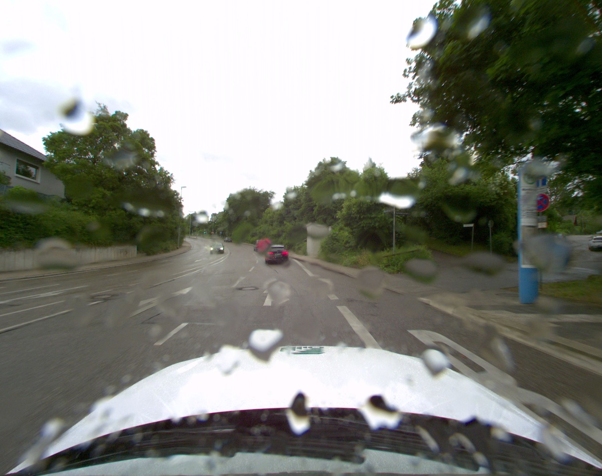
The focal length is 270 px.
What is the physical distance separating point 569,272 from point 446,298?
1158 centimetres

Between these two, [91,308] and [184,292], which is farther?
[184,292]

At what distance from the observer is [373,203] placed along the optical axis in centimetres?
1820

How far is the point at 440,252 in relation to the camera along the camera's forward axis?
21.4 meters

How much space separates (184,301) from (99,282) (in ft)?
21.9

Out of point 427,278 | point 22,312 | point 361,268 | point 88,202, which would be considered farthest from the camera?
point 88,202

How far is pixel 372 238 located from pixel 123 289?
48.6ft

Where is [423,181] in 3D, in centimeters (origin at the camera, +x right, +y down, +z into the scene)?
(1030, -469, 2272)

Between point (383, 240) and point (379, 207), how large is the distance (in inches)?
92.4

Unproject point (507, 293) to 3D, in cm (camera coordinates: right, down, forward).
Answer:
(625, 168, 812)

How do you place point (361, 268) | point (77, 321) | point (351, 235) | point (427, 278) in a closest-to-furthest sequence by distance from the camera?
point (77, 321) < point (427, 278) < point (361, 268) < point (351, 235)

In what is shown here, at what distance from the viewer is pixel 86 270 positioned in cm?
1762

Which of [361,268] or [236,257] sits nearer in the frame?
[361,268]

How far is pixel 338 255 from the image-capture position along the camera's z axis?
21.3 metres

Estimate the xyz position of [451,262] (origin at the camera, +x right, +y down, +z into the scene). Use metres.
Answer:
(9.28, 1.52, 16.57)

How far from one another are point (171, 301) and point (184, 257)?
891 inches

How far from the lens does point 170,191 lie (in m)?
28.3

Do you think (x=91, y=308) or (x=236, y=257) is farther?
(x=236, y=257)

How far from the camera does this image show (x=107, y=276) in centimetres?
1383

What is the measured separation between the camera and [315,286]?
33.2 ft

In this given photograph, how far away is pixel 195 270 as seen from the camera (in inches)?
630

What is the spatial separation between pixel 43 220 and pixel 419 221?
3113 cm

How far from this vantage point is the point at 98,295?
327 inches
